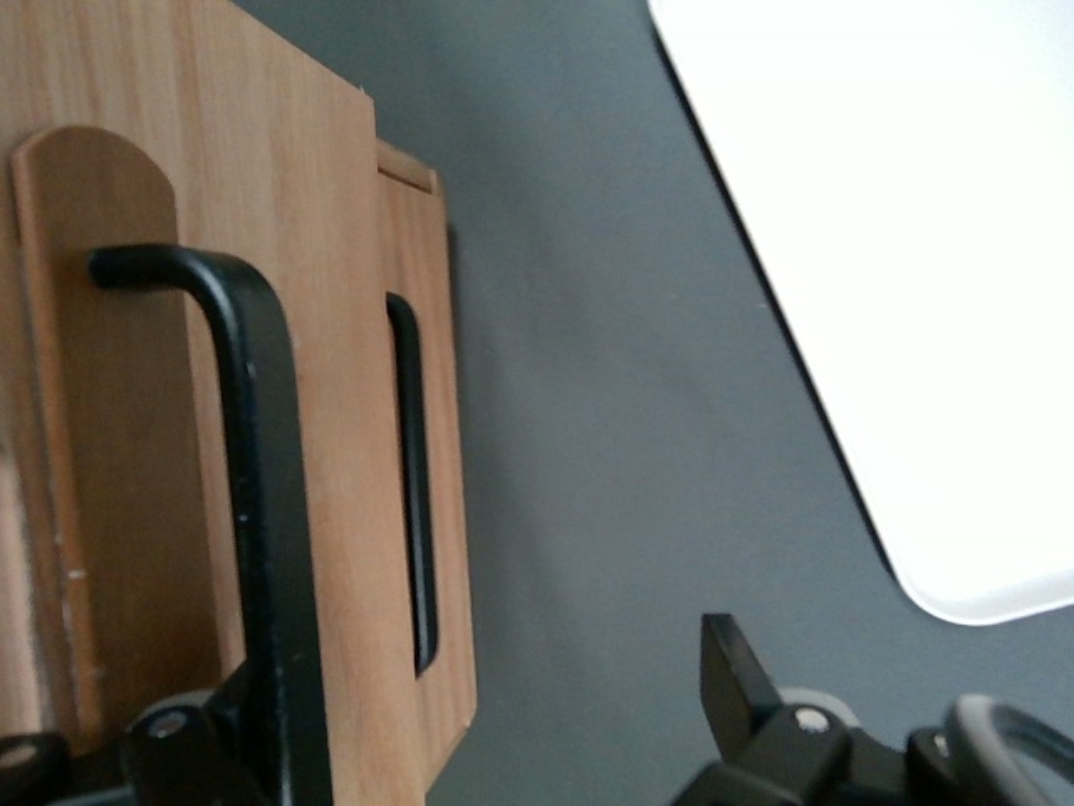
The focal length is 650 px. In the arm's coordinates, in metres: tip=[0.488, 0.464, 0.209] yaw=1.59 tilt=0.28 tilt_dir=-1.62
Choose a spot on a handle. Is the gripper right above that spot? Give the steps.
Handle: at (405, 323)
Where the gripper would land: (638, 451)
Offset right in the image ≈ -0.081 m
Offset up in the image ≈ 0.076 m
Image right, in the arm's axes = (cos(yaw), sin(yaw)) = (cos(1.59), sin(1.59)) = (-0.019, 1.000)
Image up, in the arm's axes = (-sin(yaw), cos(yaw)) = (-1.000, -0.019)
Move = offset right × image right + offset up × image up = -0.081 × (-0.019, 1.000) + 0.076 × (-1.000, -0.019) = (-0.074, -0.082) m
Goal = tip + move = (0.488, 0.464) + (-0.074, -0.082) = (0.414, 0.382) m
Length of the move = √((-0.074)² + (-0.082)²) = 0.110 m
Lined up (within 0.02 m)? 0.110 ≥ 0.02, so no
